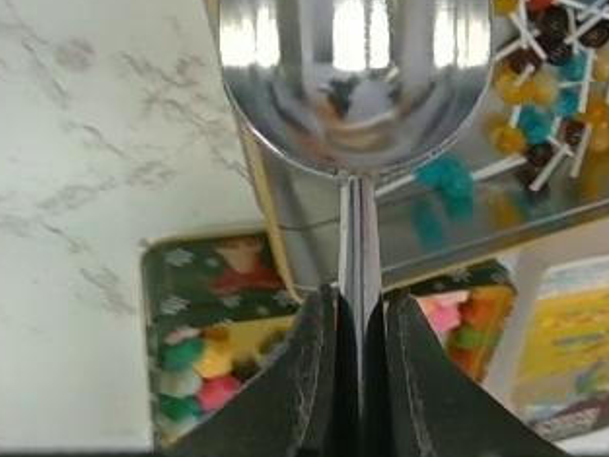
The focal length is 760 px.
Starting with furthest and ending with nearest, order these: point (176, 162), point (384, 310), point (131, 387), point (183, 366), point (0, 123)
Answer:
point (131, 387) > point (183, 366) > point (176, 162) > point (0, 123) > point (384, 310)

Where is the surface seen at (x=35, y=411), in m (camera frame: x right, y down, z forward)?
(-0.137, 0.094, 0.407)

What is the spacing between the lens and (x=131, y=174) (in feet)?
1.06

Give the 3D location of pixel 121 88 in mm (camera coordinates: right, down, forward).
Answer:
(-70, -54, 298)

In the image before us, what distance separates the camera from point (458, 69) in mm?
114

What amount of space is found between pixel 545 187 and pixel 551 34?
3.18 inches

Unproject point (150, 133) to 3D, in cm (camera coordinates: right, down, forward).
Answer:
(-6.2, -3.9, 31.4)

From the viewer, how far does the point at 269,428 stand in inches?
3.34

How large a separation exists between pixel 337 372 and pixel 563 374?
0.41 metres

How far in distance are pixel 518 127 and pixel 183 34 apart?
0.16 meters

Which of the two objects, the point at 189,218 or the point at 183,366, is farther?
the point at 183,366

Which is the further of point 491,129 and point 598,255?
point 598,255

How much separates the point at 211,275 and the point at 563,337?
231mm

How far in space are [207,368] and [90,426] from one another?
84 mm

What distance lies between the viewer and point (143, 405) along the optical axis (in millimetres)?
426

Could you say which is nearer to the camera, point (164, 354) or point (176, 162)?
point (176, 162)

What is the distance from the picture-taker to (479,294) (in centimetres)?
35.6

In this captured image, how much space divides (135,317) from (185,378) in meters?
0.04

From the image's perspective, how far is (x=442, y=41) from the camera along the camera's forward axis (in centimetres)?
11.1

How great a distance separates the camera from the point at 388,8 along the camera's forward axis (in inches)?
4.25

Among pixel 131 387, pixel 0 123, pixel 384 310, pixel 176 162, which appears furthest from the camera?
pixel 131 387

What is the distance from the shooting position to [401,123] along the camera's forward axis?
0.379 feet

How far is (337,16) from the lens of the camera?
0.11 meters
